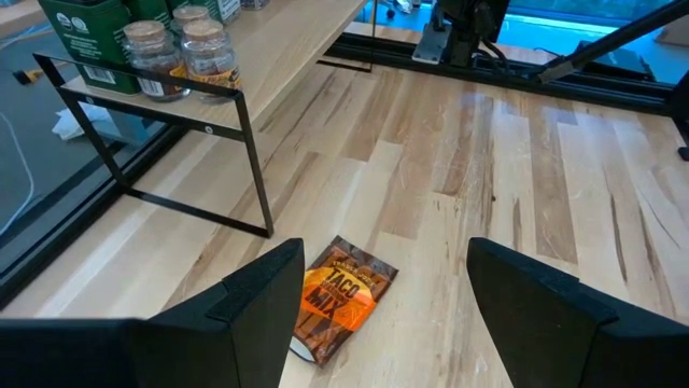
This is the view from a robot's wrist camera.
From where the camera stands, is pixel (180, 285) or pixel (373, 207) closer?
pixel (180, 285)

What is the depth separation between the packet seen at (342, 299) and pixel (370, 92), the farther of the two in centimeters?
about 28.3 cm

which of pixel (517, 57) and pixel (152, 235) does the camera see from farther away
pixel (517, 57)

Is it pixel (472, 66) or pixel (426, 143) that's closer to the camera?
pixel (426, 143)

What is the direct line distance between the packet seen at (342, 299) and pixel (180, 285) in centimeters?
about 16.7 cm

